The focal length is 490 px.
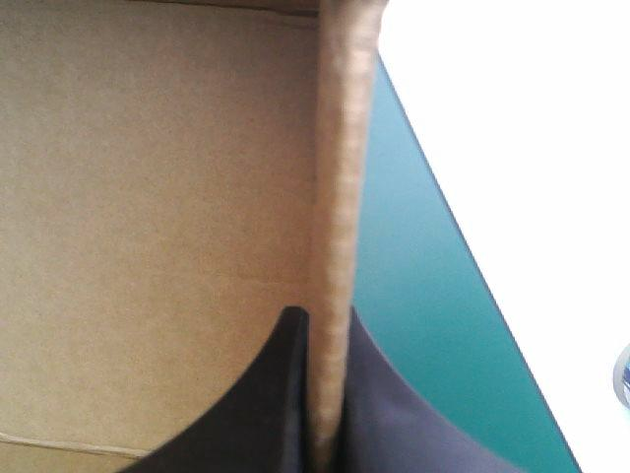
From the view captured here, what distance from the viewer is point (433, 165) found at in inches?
10.21

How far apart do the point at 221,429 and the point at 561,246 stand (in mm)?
254

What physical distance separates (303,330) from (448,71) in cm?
19.6

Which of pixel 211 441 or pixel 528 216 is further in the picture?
pixel 528 216

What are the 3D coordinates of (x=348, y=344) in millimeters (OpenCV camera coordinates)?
(7, 26, 97)

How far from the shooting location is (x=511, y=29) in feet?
0.85

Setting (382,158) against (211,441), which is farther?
(382,158)

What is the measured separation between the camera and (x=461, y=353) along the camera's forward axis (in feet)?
0.87

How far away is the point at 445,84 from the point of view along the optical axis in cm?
25.7

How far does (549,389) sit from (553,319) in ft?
0.13

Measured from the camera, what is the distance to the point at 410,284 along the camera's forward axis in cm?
25.7

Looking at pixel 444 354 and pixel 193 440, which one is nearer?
pixel 193 440

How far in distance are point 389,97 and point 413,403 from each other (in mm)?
196

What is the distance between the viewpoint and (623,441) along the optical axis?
0.29 m

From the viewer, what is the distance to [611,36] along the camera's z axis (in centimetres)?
26.7

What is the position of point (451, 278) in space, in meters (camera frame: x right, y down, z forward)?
(0.073, 0.035, 0.261)

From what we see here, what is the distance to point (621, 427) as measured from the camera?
0.29 m
